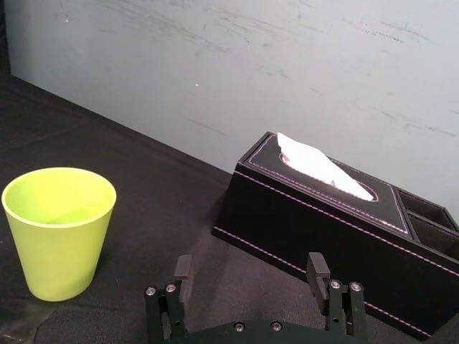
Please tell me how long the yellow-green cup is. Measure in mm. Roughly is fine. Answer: Approximately 94 mm.
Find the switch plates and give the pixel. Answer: I can't tell, because I don't see any switch plates.
